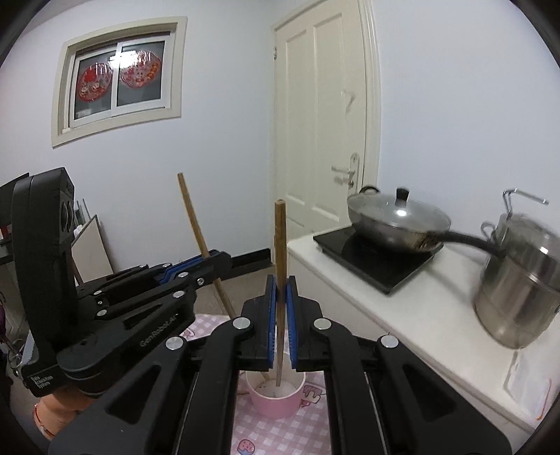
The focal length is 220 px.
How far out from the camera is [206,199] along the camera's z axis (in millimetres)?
1550

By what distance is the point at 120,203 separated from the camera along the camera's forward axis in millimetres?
1231

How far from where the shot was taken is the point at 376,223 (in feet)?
1.565

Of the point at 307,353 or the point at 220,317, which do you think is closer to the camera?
the point at 307,353

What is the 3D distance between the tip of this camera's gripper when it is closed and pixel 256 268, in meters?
1.789

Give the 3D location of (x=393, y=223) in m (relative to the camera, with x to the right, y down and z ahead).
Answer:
(0.261, -0.011, 0.445)

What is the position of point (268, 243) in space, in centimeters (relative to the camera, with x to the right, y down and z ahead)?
(-9.8, 13.7, 195.7)

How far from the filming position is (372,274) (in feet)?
1.474

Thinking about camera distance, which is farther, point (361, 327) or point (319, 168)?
point (319, 168)

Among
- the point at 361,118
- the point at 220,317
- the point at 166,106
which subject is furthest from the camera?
the point at 166,106

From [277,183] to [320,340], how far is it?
162.2 centimetres

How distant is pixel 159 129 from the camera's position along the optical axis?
1.201 meters

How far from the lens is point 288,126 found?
135.8cm

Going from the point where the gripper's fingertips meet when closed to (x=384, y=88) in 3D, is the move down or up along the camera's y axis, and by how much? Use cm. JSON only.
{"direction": "up", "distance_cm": 62.3}

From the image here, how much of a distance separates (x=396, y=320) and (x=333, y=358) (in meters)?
0.396

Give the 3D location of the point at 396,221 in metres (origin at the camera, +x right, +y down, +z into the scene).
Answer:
(0.289, -0.018, 0.478)

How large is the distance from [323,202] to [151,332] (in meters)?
1.206

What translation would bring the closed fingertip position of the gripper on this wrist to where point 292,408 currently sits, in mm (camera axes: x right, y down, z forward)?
(18, 227, 107)

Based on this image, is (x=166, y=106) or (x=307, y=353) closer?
(x=307, y=353)

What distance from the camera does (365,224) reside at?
20.39 inches

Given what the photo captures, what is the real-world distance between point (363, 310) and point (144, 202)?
1500 mm

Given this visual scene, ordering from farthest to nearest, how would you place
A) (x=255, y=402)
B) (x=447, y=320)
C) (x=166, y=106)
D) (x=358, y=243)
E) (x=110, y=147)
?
(x=166, y=106), (x=110, y=147), (x=358, y=243), (x=447, y=320), (x=255, y=402)

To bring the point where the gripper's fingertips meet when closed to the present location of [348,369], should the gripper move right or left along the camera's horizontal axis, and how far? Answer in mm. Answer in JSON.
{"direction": "right", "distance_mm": 21}

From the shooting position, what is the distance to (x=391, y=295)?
0.430 meters

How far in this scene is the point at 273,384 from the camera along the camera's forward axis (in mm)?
308

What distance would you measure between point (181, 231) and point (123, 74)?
1.332 metres

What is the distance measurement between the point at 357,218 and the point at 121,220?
1.524 meters
